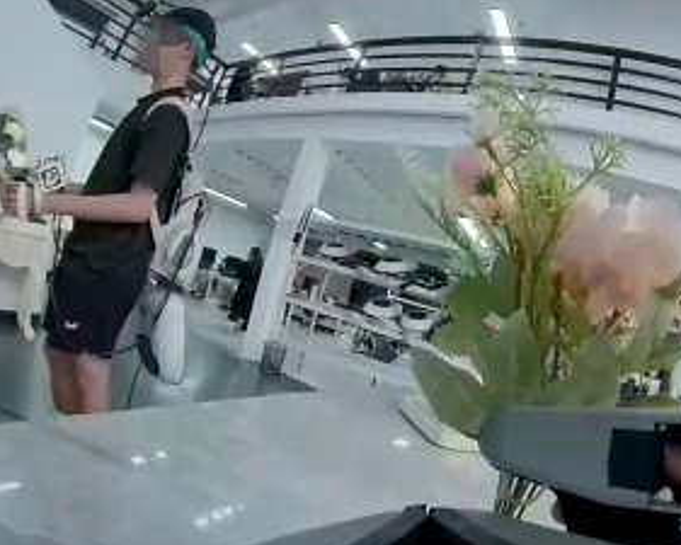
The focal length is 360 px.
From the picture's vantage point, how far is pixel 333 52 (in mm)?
4387

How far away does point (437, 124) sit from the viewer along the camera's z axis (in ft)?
10.026

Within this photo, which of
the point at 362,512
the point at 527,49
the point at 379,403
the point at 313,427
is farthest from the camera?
the point at 527,49

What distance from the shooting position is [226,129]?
4711 millimetres

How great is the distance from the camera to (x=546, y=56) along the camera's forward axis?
2916 mm

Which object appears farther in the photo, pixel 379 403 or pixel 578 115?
pixel 578 115

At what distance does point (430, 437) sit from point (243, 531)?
419mm

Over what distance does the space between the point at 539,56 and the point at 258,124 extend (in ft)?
10.179

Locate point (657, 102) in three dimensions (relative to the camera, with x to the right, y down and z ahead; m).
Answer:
(2.494, -1.552, 2.248)

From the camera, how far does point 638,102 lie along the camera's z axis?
233.9 centimetres

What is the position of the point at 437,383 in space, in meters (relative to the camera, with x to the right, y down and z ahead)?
(0.046, 0.053, 0.165)

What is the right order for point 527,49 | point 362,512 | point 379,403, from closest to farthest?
point 362,512
point 379,403
point 527,49

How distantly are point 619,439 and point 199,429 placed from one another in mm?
492

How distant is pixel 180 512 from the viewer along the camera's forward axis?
28.2 cm

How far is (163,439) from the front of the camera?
407 mm

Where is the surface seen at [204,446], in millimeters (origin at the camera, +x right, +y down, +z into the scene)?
(-174, 206, 418)

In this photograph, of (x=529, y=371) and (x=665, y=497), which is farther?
(x=529, y=371)

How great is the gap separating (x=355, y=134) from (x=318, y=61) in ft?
5.604

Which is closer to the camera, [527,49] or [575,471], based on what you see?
[575,471]

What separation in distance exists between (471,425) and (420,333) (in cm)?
287.2

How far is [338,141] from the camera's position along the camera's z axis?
12.348ft

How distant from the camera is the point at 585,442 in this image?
0.093m

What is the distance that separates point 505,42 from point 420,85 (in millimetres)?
933
